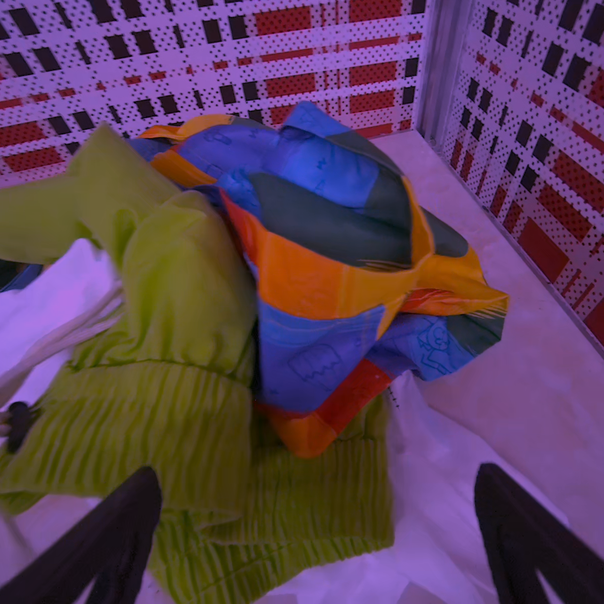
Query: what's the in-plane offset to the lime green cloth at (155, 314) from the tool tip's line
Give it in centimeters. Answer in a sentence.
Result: It needs 7.0 centimeters left and 1.5 centimeters up.
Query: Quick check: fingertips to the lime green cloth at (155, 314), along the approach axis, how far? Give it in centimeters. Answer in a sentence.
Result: I'd say 6.6 centimeters.
